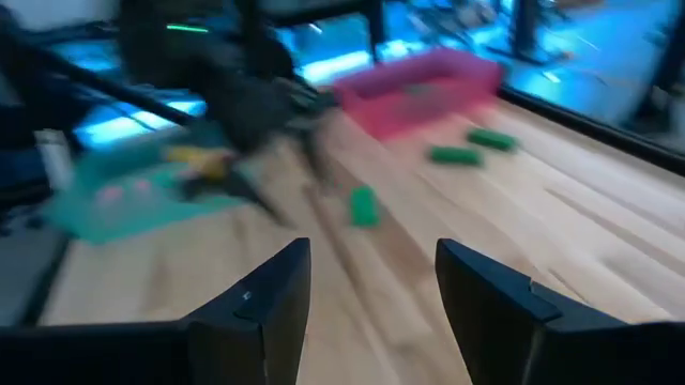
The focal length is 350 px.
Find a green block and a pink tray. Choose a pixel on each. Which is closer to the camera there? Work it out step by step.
Green block: pixel (362, 198), depth ≈ 44.0 cm
Pink tray: pixel (453, 67), depth ≈ 71.6 cm
Depths: 44.0 < 71.6
Closer to the camera: green block
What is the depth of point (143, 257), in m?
0.43
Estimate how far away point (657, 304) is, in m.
0.29
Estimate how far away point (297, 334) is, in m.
0.09
